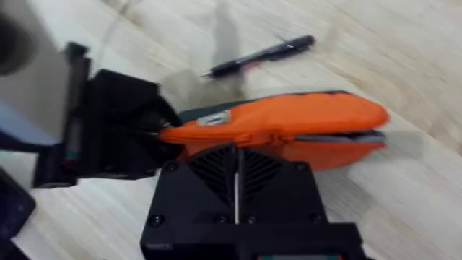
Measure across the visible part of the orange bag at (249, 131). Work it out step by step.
Actual size ~ 19.2 cm
Endpoints: (161, 131), (375, 131)
Size in pixels = 375 - 161 = 214 px
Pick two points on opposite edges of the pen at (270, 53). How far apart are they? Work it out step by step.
Actual size ~ 13.9 cm
Endpoints: (204, 76), (315, 39)
Size in pixels = sqrt((315 - 204)**2 + (76 - 39)**2) = 117 px
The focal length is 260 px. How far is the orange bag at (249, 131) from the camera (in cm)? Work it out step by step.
Distance = focal length * actual size / size in pixels = 260 * 19.2 / 214 = 23.3 cm
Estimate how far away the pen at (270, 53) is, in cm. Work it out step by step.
Distance = focal length * actual size / size in pixels = 260 * 13.9 / 117 = 30.9 cm
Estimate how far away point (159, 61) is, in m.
0.348
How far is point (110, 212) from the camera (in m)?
0.354
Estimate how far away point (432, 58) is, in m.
0.289
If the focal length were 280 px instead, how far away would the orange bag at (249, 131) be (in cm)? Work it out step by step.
Distance = focal length * actual size / size in pixels = 280 * 19.2 / 214 = 25.1 cm
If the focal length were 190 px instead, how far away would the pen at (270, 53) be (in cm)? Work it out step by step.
Distance = focal length * actual size / size in pixels = 190 * 13.9 / 117 = 22.6 cm
